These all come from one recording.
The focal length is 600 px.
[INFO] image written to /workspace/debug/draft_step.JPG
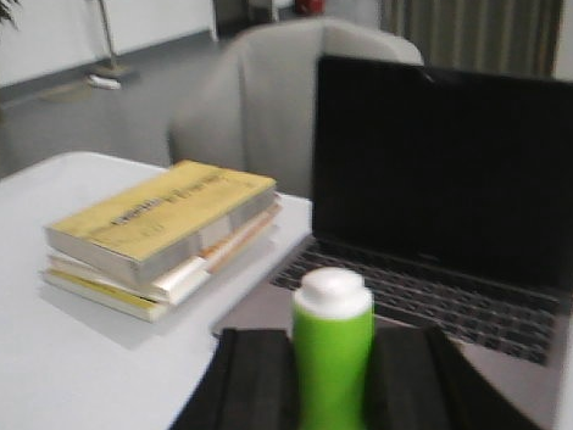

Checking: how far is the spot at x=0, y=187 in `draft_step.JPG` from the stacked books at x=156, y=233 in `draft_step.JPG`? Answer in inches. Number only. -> 15.5
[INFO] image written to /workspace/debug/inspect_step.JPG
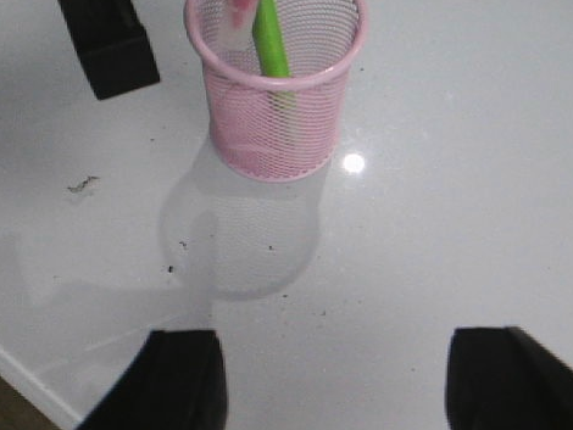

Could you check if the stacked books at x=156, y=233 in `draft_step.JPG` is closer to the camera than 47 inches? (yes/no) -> yes
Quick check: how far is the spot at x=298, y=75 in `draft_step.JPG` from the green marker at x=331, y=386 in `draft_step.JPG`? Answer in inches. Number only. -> 38.9
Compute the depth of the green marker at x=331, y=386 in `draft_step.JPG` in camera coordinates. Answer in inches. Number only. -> 4.3
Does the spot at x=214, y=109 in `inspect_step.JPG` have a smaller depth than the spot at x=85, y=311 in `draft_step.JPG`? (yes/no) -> yes
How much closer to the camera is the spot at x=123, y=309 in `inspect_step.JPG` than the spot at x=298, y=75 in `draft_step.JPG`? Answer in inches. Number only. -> 28.9
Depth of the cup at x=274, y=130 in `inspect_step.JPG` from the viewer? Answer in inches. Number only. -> 12.3
